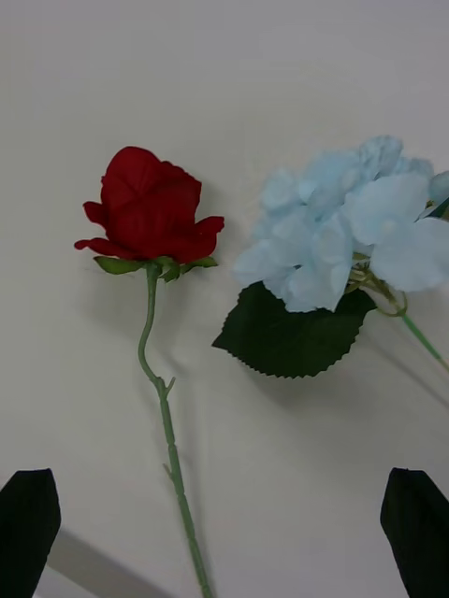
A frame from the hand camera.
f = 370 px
Prompt: Checking: how far is the rose at pixel [150, 207] from my camera right now?
(a) 224mm
(b) 339mm
(c) 147mm
Response: (a) 224mm

Prompt: Checking: how far is the spot at pixel [336, 73] from my camera right now?
(a) 203mm
(b) 132mm
(c) 486mm
(d) 314mm
Response: (d) 314mm

Prompt: Checking: how far is the spot at pixel [411, 349] from my camera right now?
(a) 276mm
(b) 181mm
(c) 119mm
Response: (a) 276mm

Prompt: Checking: how far is the spot at pixel [216, 462] from my camera right now?
(a) 127mm
(b) 262mm
(c) 61mm
Response: (b) 262mm

Prompt: Checking: how far is the spot at pixel [152, 178] from my camera right now?
(a) 474mm
(b) 109mm
(c) 227mm
(d) 991mm
Response: (c) 227mm

